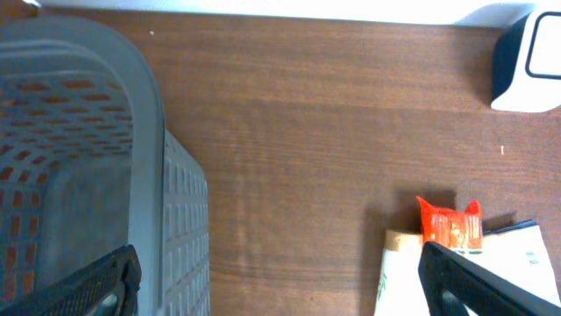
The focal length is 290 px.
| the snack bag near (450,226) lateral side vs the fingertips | right |
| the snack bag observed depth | 0.372 meters |
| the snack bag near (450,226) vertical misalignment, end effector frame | down 0.172 meters |
